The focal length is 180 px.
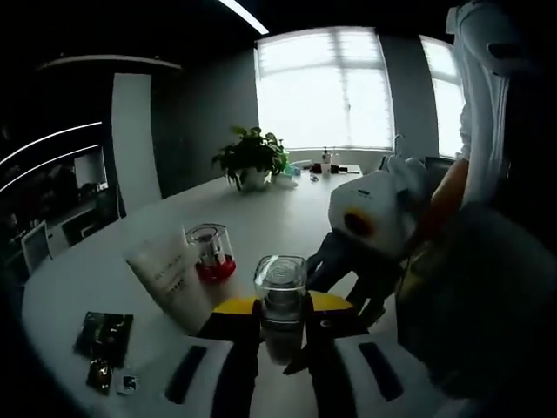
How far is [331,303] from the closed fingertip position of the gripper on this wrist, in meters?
0.045

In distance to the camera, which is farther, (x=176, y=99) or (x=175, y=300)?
(x=176, y=99)

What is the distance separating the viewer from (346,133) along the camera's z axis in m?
2.072

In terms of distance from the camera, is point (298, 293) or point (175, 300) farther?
point (175, 300)

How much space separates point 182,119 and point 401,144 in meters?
3.456

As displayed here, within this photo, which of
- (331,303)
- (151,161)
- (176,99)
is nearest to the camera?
(331,303)

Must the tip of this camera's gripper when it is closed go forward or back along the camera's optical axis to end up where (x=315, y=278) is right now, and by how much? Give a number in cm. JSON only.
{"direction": "forward", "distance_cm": 3.8}

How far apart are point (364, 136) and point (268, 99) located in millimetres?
1369

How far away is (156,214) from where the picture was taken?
2.419 feet

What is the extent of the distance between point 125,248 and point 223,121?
252.5 cm

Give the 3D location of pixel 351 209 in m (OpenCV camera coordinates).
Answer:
(0.050, 0.000, 0.128)

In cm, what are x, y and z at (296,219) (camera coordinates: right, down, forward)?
(4.4, 3.1, 58.7)

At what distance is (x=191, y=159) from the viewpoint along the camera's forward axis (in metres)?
2.858

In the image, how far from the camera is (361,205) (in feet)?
0.400

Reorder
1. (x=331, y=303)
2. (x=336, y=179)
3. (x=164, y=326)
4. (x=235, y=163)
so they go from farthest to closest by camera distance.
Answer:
(x=336, y=179) → (x=235, y=163) → (x=164, y=326) → (x=331, y=303)

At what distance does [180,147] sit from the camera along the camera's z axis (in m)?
2.854

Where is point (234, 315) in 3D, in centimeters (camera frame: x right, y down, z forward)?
(-2.5, 5.6, 8.4)

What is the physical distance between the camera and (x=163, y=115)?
2.613 metres

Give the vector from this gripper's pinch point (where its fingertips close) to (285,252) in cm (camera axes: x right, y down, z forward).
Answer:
(0.9, 4.9, 28.8)

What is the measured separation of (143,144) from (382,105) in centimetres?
342.0

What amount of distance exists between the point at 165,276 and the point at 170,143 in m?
3.612

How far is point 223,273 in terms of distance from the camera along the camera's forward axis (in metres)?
0.168

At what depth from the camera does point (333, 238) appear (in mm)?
179

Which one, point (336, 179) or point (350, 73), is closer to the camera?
point (336, 179)

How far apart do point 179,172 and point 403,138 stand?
3620 mm

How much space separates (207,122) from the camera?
100.35 inches

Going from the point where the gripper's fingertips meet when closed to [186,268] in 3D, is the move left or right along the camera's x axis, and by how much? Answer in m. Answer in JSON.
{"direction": "left", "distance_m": 0.079}
